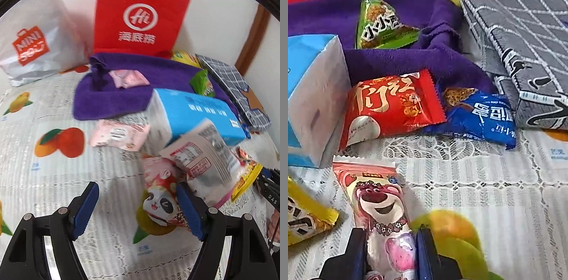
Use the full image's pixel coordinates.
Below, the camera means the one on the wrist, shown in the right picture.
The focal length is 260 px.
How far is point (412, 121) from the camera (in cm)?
15.8
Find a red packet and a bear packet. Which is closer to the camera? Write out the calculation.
Red packet: at (391, 106), depth: about 15.7 cm
Bear packet: at (387, 220), depth: about 11.6 cm
Compare the depths: 11.6 < 15.7
Answer: bear packet
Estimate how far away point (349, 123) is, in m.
0.165
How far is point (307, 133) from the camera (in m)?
0.141
